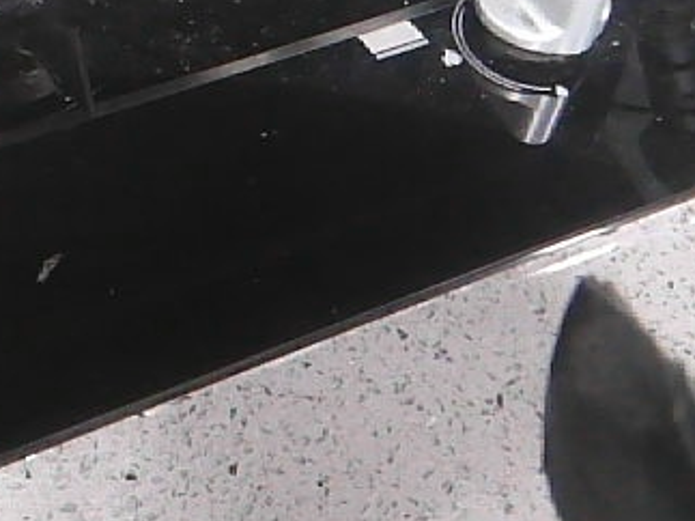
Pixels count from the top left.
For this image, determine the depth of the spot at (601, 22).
31 cm
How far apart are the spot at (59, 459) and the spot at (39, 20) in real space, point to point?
15 cm
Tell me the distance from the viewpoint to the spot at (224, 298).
28 cm
